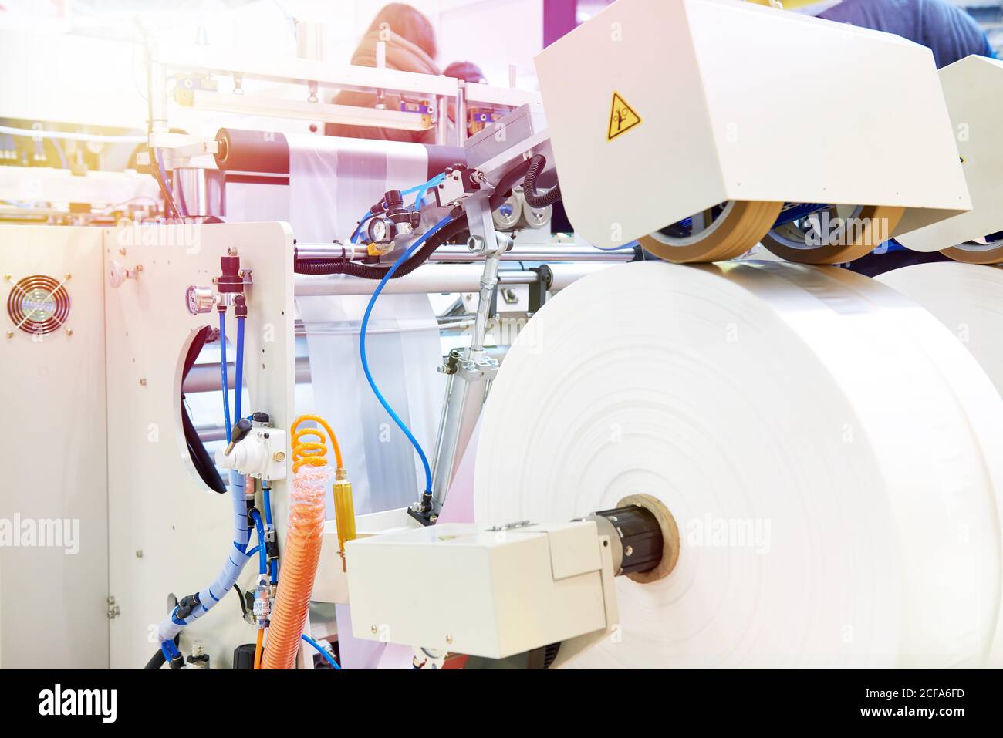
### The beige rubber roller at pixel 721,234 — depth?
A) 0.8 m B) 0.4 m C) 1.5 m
C

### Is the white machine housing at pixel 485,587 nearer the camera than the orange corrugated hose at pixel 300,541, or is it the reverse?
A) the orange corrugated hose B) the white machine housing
B

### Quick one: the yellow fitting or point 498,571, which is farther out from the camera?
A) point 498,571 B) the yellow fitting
B

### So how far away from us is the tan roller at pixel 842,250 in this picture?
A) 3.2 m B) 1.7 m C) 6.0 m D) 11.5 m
B

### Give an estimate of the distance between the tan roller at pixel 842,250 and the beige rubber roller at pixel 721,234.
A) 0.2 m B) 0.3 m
A

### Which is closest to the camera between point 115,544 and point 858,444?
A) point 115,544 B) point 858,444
B

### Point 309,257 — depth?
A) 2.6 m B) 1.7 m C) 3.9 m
A

